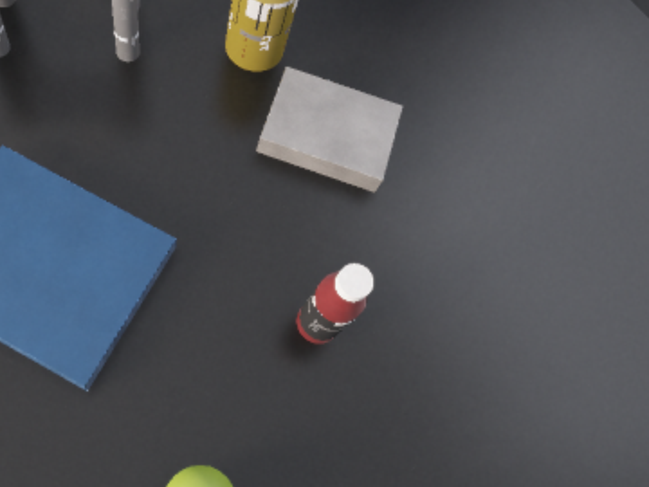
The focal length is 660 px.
How far is the point at <47, 293> located from the point at <246, 6>? Give it in centimeters.

Approximately 36.4 centimetres.

Depth reading at the box at <330, 128>? Give it in centimeters.

Approximately 75.1 centimetres.

Tell me the distance from the viewpoint to the point at <119, 271>. Give it in centimeters.

Approximately 64.0 centimetres.

distance the box at <330, 128> and the point at <377, 121>
Give it in centimeters.

Approximately 5.7 centimetres.

What's the camera's distance to the point at <119, 211>? Give it in centimeters.

Approximately 66.2 centimetres.

Say the depth of the point at <47, 293>. Give it in centimeters.

Approximately 61.5 centimetres.

Pick the farther one: the point at <356, 469> or the point at <377, 121>.

The point at <377, 121>.

Compute the norm of the vector from the point at <356, 469> to the point at <644, 220>. Give it in centimeters.

Approximately 46.3 centimetres.

